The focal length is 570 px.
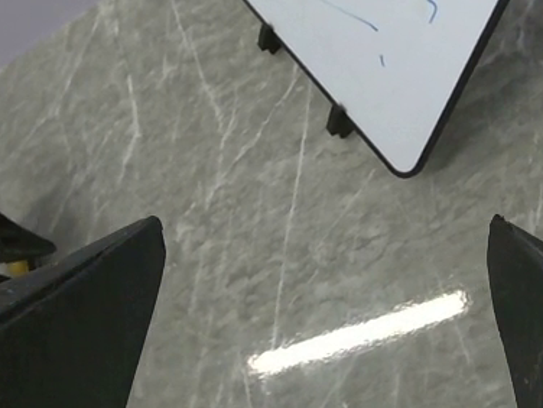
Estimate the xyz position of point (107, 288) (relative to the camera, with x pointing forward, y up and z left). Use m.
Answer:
(0.122, -0.017, 0.033)

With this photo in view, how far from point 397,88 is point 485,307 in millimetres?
188

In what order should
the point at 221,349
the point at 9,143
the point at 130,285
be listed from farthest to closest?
the point at 9,143
the point at 221,349
the point at 130,285

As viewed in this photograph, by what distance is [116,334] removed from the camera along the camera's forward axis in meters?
0.127

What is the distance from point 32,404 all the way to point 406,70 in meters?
0.399

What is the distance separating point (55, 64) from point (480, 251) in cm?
69.7

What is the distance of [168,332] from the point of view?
614 mm

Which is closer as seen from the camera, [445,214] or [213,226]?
[445,214]

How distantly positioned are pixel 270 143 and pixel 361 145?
0.108 metres

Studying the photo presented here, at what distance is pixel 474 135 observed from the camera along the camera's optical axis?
18.63 inches

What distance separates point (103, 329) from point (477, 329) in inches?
14.79

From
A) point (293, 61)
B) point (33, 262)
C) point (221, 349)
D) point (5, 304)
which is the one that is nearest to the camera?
point (5, 304)

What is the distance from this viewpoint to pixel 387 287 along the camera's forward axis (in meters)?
0.486

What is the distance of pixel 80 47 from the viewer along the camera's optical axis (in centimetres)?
85.4

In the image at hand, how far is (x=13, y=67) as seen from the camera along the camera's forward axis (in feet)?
3.091

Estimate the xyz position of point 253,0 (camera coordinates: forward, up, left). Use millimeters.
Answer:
(625, 226, 20)

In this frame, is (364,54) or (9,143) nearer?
(364,54)

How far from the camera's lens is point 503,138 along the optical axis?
458mm

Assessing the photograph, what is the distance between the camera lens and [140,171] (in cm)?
70.4

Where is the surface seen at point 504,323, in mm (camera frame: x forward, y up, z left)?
(130, -28, -55)

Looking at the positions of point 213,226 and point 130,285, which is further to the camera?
point 213,226

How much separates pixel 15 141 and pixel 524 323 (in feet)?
2.902

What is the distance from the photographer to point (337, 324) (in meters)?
0.505
